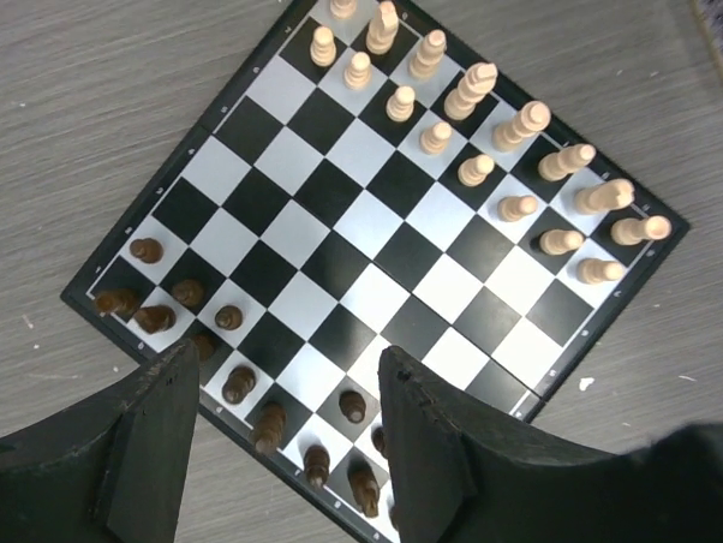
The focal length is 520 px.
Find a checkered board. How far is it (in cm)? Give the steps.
Pixel: (328, 231)
Edges: (232, 438), (514, 85)
Span in pixels = √((514 - 232)² + (438 - 85)²) = 452 px
True span ≈ 28.0 cm
Distance = focal length · true span / span in pixels = 520 · 28.0 / 452 = 32.2 cm
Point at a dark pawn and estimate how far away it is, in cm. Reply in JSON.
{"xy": [240, 383], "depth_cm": 29.0}
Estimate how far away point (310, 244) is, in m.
0.322
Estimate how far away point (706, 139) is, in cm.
33.0
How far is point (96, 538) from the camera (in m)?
0.073
